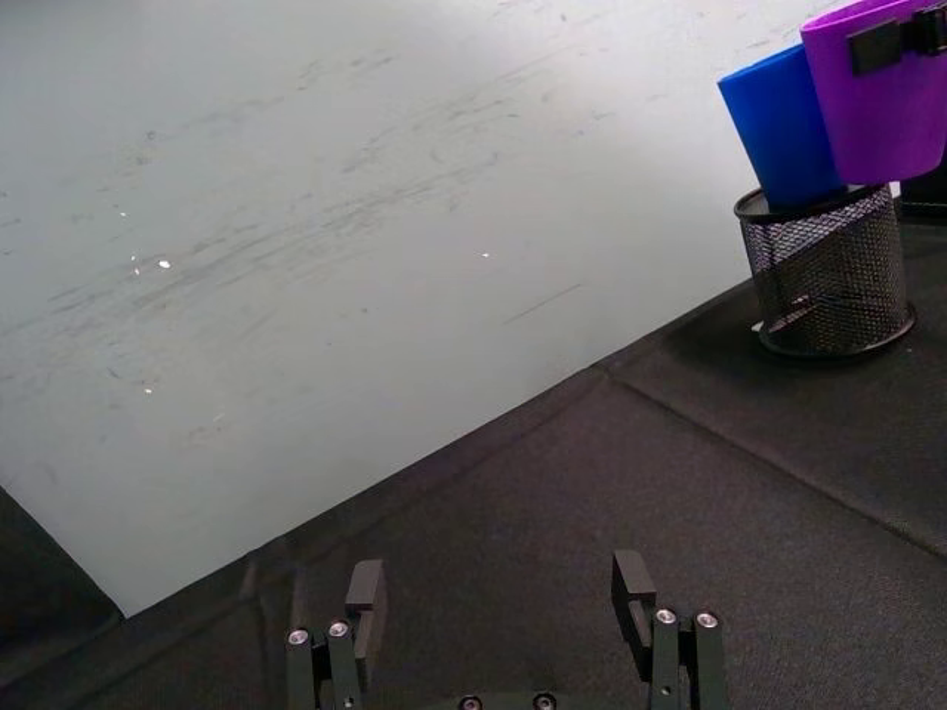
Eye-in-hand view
distance from camera to the purple cup @ (885,114)? I need it in centimetres. Tell me briefly.

Around 28.0 cm.

Checking: how far is the blue cup @ (771,99) from my camera right now? I need it in centimetres. Tell me briefly.

It's 31.3 cm away.

